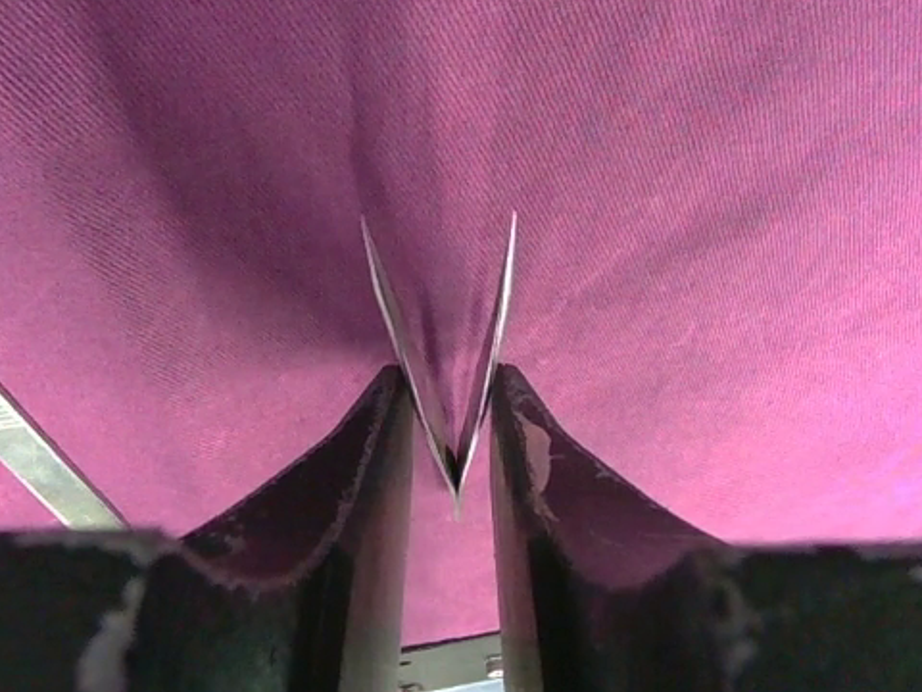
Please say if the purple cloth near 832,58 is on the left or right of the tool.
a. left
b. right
b.

